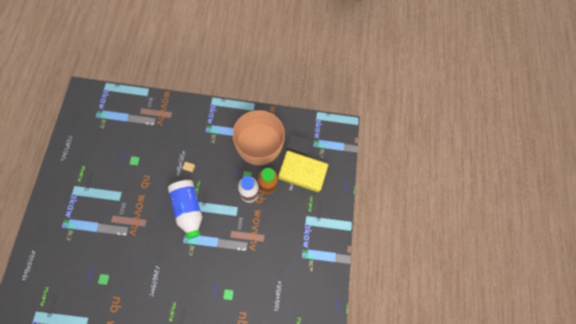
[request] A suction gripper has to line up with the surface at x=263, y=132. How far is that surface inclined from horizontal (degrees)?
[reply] about 0°
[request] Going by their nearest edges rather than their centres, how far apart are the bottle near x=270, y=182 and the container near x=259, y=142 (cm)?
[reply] about 2.7 cm
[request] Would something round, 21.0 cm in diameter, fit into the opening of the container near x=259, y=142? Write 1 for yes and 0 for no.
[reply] 0
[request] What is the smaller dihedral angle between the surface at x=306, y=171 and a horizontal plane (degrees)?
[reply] about 0°
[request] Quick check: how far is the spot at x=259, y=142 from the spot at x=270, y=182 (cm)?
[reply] about 15.7 cm
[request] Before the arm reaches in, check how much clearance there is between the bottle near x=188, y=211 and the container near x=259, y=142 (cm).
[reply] about 13.2 cm
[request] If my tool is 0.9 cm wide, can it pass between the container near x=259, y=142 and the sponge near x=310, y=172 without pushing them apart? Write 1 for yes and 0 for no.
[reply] 1
